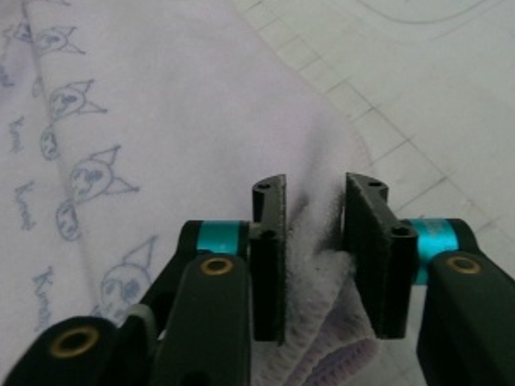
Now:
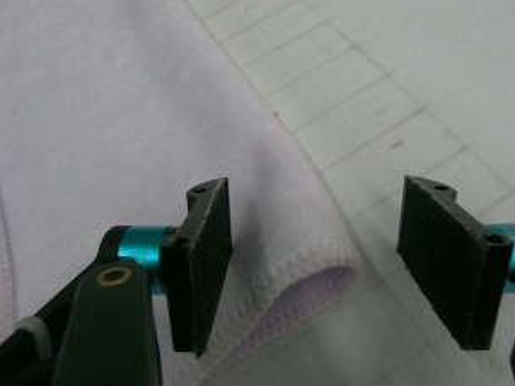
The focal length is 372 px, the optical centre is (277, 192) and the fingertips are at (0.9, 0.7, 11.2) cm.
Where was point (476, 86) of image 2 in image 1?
[503, 150]
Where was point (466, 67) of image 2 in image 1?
[492, 129]
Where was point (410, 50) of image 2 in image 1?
[431, 111]
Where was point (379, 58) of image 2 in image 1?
[399, 121]
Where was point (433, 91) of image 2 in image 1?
[457, 157]
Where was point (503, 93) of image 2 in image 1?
out of view
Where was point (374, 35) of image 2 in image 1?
[393, 94]
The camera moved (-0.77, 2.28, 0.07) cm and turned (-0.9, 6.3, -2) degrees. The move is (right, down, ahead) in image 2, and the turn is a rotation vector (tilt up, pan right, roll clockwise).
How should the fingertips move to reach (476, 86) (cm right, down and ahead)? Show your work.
In image 1: (503, 150)
Lens distortion: small
Corrected for the turn = (503, 150) rotated by (0.9, -6.3, 2) degrees = (452, 153)
Shift in y = 153 - 86 = 67 px
Pixels from centre = 153 - 192 = -39 px
Depth = (focal length * move down - pixels from centre * move ahead) / shift = (372 * 2.28 - (-39) * 0.07) / 67 = (848.16 - (-2.73)) / 67 = 850.89 / 67 = 12.7 cm
Right of the camera = (x - centre x) * depth / focal length = (476 - 277) * 12.7 / 372 = 6.8 cm
Down from the camera = (y - centre y) * depth / focal length = (86 - 192) * 12.7 / 372 = -3.6 cm
From the fingertips = (right, down, depth) - fingertips = (6.8, -3.6, 12.7) - (0.9, 0.7, 11.2) = (5.9, -4.3, 1.5) cm
If I closed now, would that point be between the fingertips? no
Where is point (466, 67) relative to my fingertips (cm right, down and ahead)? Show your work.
In image 1: (492, 129)
Lens distortion: small
Corrected for the turn = (492, 129) rotated by (0.9, -6.3, 2) degrees = (443, 133)
Shift in y = 133 - 67 = 66 px
Pixels from centre = 133 - 192 = -59 px
Depth = (focal length * move down - pixels from centre * move ahead) / shift = (372 * 2.28 - (-59) * 0.07) / 66 = (848.16 - (-4.13)) / 66 = 852.29 / 66 = 12.9 cm
Right of the camera = (x - centre x) * depth / focal length = (466 - 277) * 12.9 / 372 = 6.6 cm
Down from the camera = (y - centre y) * depth / focal length = (67 - 192) * 12.9 / 372 = -4.3 cm
From the fingertips = (right, down, depth) - fingertips = (6.6, -4.3, 12.9) - (0.9, 0.7, 11.2) = (5.7, -5.0, 1.7) cm
If I closed now, would that point be between the fingertips? no
